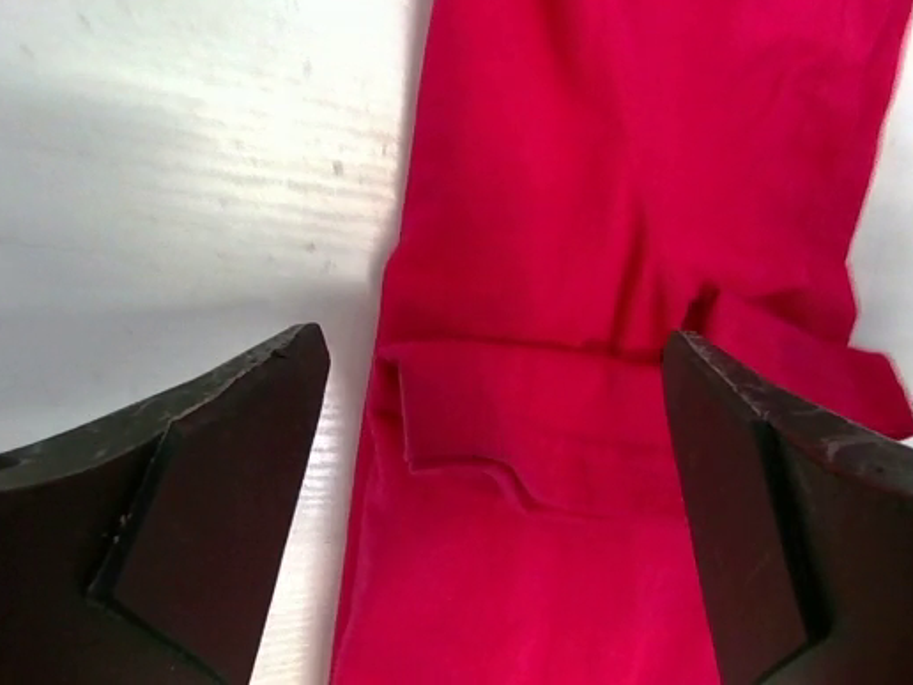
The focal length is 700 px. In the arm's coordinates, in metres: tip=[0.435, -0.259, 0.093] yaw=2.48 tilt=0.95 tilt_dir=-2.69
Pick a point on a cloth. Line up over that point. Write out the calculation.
Cloth: pixel (667, 20)
Going straight down, the gripper lands at: (390, 314)
Offset right in the picture: about 0.094 m
Offset up in the picture: about 0.094 m
Picture right, in the arm's axes = (cos(yaw), sin(yaw)) = (cos(2.48), sin(2.48)) = (-0.789, 0.614)
Picture up, in the arm's axes = (-sin(yaw), cos(yaw)) = (-0.614, -0.789)
Move = offset right * picture right + offset up * picture up = 0.094 * (-0.789, 0.614) + 0.094 * (-0.614, -0.789) = (-0.132, -0.016) m
New position = tip + move = (0.435, -0.259) + (-0.132, -0.016) = (0.303, -0.275) m
Distance to move = sqrt((-0.132)^2 + (-0.016)^2) = 0.133 m
Lined up before the move (within 0.02 m)? 0.133 >= 0.02, so no
